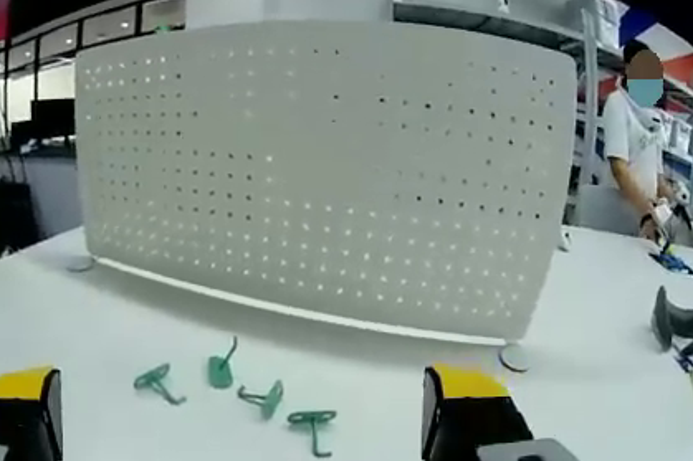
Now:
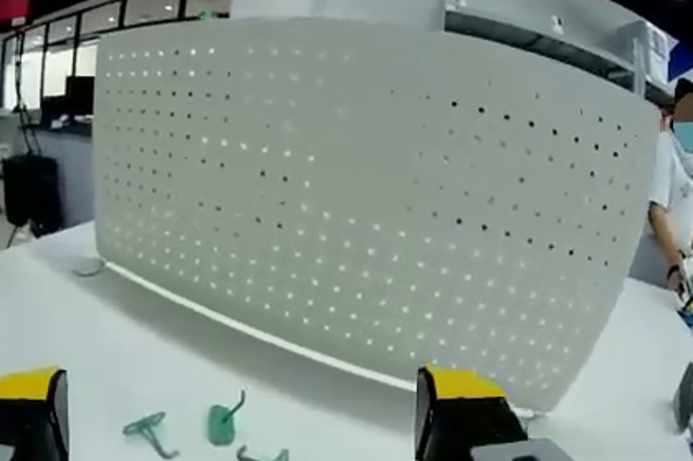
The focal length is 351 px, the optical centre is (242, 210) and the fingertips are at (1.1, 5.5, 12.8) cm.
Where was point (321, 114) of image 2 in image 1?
[283, 108]
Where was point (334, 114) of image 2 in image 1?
[295, 106]
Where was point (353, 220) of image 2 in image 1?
[319, 197]
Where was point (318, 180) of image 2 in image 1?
[282, 162]
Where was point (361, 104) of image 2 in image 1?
[319, 96]
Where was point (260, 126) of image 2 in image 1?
[227, 120]
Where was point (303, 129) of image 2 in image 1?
[267, 122]
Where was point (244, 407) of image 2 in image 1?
[237, 351]
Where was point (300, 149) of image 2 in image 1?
[263, 136]
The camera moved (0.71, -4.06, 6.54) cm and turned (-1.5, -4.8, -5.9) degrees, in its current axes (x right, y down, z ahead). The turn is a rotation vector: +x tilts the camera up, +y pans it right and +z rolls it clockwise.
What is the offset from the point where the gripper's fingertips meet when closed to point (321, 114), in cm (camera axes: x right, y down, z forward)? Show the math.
In image 1: (283, 108)
Lens distortion: too large to triangulate
Estimated depth ≈ 32.1 cm
Right of the camera ≈ 7.6 cm
Down from the camera ≈ -9.2 cm
From the fingertips = (right, down, depth) - fingertips = (7.6, -9.2, 32.1) - (1.1, 5.5, 12.8) = (6.5, -14.7, 19.3) cm
Would closing now pinch that exact spot? no
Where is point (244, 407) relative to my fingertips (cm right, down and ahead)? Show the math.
In image 1: (237, 351)
Lens distortion: too large to triangulate
Estimated depth ≈ 30.9 cm
Right of the camera ≈ 0.3 cm
Down from the camera ≈ 19.6 cm
From the fingertips = (right, down, depth) - fingertips = (0.3, 19.6, 30.9) - (1.1, 5.5, 12.8) = (-0.8, 14.1, 18.1) cm
Would closing now pinch that exact spot? no
